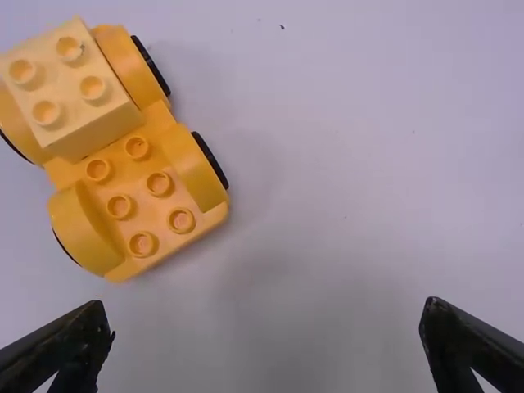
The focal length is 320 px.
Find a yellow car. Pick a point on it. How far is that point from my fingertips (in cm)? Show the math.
Where the fingertips would meet: at (265, 317), depth ≈ 9.5 cm
Yellow car: at (173, 192), depth ≈ 11.7 cm
Ahead = object depth − fingertip depth = 11.7 − 9.5 = 2.2 cm
Right of the fingertips ≈ -3.3 cm
Down from the fingertips ≈ -3.8 cm
Distance = √(ahead² + right² + down²) = √(2.2² + (-3.3)² + (-3.8)²) = 5.5 cm
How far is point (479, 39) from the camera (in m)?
0.16
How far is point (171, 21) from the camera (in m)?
0.15
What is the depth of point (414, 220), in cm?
14.1
